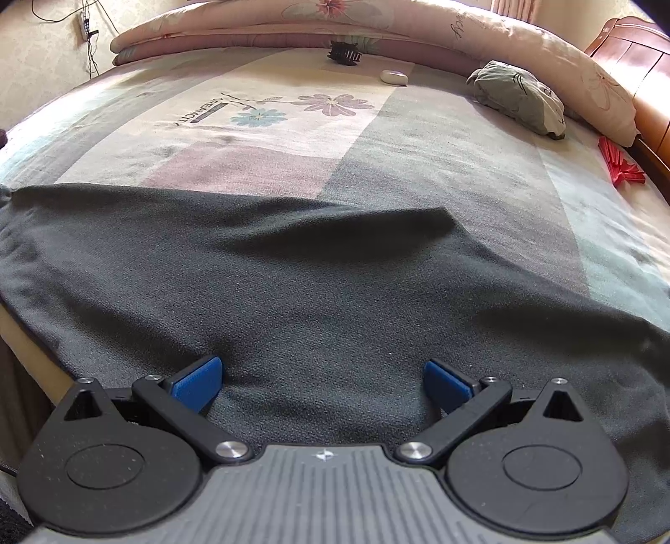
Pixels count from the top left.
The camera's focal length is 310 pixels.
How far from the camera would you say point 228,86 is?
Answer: 43.8 centimeters
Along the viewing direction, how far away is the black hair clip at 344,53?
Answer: 54.8 centimeters
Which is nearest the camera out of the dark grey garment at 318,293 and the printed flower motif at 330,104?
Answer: the dark grey garment
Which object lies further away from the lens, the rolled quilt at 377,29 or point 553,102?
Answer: the rolled quilt at 377,29
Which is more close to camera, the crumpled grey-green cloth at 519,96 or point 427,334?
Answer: point 427,334
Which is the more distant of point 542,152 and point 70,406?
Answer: point 542,152
